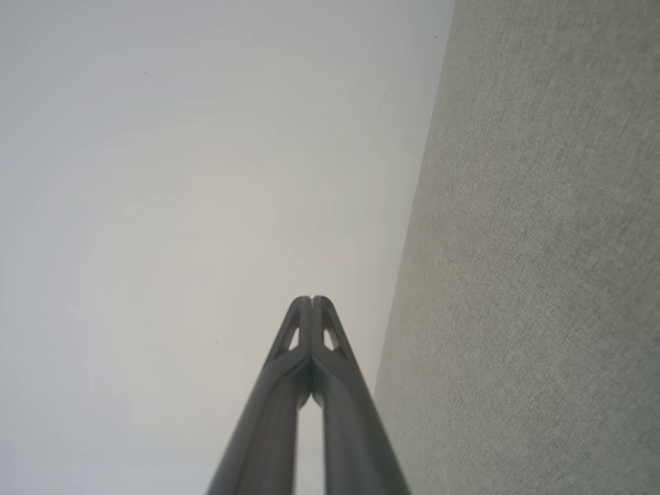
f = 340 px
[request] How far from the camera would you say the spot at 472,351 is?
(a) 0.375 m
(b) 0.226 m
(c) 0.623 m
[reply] b
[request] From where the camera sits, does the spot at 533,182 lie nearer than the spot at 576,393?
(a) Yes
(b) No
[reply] b
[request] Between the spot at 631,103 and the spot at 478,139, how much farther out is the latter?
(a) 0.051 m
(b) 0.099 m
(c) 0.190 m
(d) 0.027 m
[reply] b
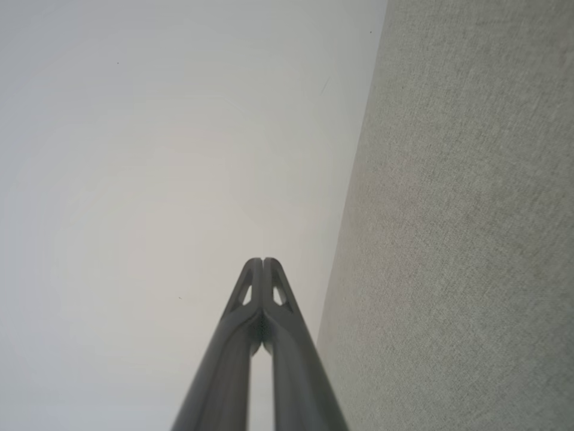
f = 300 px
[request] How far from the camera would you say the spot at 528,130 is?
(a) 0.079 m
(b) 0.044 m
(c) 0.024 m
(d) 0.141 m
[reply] d
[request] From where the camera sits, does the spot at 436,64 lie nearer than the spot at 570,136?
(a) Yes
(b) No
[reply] b
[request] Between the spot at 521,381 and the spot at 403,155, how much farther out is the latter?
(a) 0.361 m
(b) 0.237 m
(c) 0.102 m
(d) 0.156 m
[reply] c
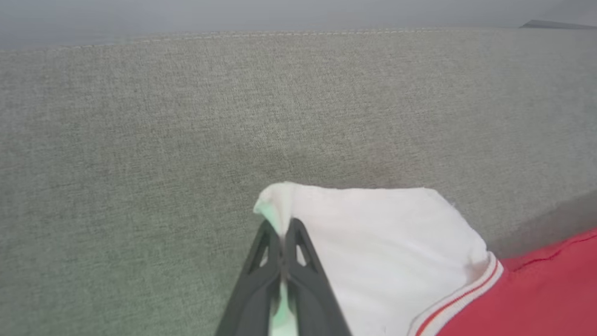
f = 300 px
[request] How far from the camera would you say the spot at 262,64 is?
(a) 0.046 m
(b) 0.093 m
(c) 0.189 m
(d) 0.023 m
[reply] c
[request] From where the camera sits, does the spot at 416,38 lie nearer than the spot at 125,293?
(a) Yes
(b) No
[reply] b
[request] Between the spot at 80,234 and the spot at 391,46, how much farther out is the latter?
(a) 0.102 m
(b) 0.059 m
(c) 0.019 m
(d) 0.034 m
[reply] a
